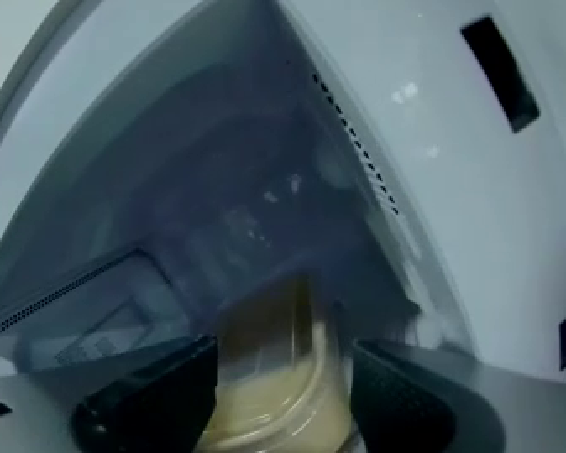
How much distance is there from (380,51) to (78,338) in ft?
1.09

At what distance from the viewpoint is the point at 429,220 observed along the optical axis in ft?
0.15

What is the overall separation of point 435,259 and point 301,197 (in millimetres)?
270

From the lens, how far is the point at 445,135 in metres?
0.04

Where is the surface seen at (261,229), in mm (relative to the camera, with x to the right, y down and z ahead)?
(-29, 3, 337)

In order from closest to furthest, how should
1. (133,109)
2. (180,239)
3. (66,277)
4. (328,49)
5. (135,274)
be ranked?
(328,49), (133,109), (66,277), (135,274), (180,239)

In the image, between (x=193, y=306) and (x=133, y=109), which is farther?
(x=193, y=306)

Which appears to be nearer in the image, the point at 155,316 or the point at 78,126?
the point at 78,126

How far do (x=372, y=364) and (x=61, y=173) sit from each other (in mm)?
116

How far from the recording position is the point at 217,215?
343 millimetres

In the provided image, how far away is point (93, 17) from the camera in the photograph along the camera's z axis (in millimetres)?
42

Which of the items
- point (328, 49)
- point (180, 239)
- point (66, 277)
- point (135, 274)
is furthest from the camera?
point (180, 239)

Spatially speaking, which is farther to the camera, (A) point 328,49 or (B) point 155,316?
(B) point 155,316

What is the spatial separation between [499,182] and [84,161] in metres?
0.11

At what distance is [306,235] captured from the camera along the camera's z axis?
32.1cm

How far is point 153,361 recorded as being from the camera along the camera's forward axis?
0.06 m

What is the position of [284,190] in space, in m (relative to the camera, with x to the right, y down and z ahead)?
(0.002, -0.046, 0.321)

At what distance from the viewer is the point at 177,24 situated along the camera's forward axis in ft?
0.14

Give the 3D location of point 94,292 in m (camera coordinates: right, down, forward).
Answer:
(-0.215, 0.078, 0.247)

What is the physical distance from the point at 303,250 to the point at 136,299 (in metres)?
0.24

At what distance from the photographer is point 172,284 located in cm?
35.6

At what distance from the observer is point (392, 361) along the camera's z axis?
6.8 cm

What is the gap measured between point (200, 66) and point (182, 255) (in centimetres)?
34.0
